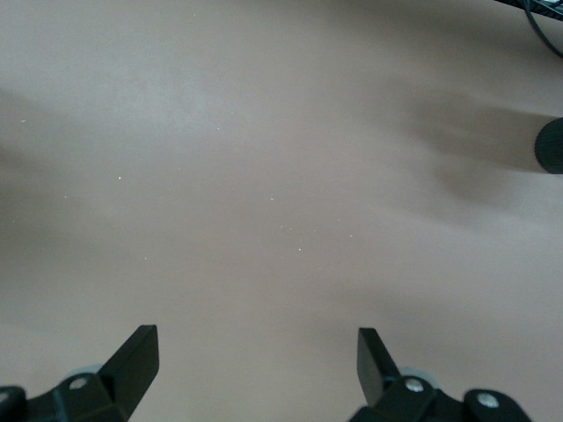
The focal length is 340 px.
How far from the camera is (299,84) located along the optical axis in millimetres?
570

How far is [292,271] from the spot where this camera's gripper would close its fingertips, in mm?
440

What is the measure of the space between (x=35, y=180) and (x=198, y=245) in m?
0.307

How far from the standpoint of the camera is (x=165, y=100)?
0.575 metres

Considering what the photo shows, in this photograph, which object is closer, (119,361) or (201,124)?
(119,361)

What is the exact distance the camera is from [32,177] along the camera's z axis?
59.0 centimetres

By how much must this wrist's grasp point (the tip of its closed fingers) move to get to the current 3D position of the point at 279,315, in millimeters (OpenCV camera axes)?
(3, 124, 445)

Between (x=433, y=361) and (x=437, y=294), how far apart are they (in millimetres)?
127

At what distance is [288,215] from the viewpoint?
0.592 m

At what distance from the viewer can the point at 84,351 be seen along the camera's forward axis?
62.1 cm

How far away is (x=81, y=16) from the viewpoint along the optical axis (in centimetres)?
56.4

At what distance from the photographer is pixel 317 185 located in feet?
1.923

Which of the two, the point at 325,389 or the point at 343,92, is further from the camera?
the point at 325,389

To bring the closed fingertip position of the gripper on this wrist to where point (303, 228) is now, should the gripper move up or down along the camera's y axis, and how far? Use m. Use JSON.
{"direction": "up", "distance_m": 0.032}

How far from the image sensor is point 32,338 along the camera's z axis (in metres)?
0.619

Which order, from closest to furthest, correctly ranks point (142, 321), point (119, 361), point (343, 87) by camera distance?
1. point (119, 361)
2. point (343, 87)
3. point (142, 321)

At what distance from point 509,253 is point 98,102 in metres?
0.760

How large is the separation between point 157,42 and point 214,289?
434 mm

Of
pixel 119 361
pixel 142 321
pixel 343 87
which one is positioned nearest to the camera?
pixel 119 361

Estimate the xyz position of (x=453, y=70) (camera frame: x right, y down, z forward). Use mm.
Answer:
(285, -238, 566)

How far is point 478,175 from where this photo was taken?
0.582 meters

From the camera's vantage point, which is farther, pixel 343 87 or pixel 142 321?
pixel 142 321

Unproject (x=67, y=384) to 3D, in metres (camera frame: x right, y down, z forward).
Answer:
(-0.067, 0.054, 0.105)

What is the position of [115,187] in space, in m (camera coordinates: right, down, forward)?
(-0.293, -0.043, 0.590)

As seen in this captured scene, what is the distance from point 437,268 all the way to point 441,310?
0.255 ft

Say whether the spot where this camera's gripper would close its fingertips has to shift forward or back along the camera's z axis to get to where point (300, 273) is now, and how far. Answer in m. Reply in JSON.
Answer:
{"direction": "forward", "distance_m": 0.438}

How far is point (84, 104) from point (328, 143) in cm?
42.2
